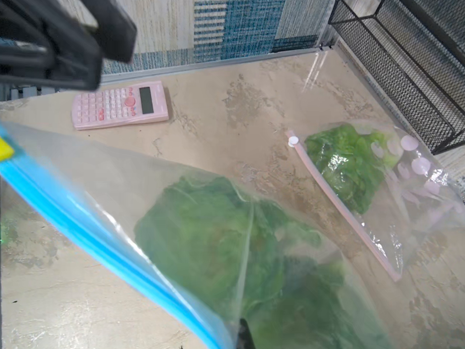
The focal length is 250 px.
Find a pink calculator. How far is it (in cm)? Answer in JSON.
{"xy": [120, 105], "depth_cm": 42.8}
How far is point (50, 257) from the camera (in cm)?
32.0
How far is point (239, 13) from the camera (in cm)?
53.7
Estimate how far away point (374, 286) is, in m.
0.361
